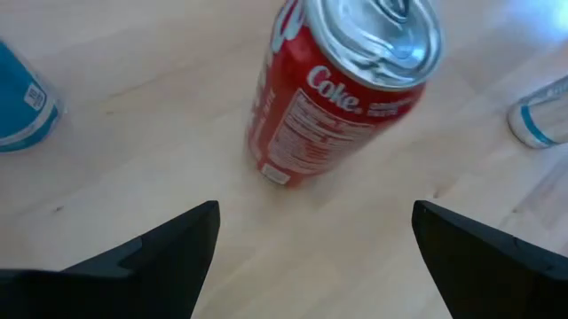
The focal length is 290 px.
Does the spot at (x=281, y=200) or the spot at (x=506, y=28) sit farther from the camera? Tell me briefly.
The more distant is the spot at (x=506, y=28).

Does the spot at (x=259, y=63) fall at a range of less than 10 centimetres from the camera?
no

Give me the range from the camera to the spot at (x=450, y=293). Report lengths in cm. Tell me briefly.
8.4 centimetres, roughly.

